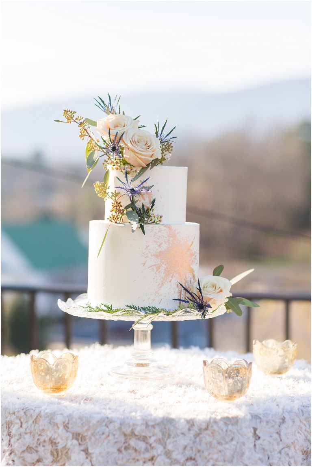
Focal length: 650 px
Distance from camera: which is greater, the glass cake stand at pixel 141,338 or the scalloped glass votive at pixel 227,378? The glass cake stand
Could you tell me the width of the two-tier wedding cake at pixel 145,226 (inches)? 7.2 inches
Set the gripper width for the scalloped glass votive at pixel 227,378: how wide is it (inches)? 3.0 inches
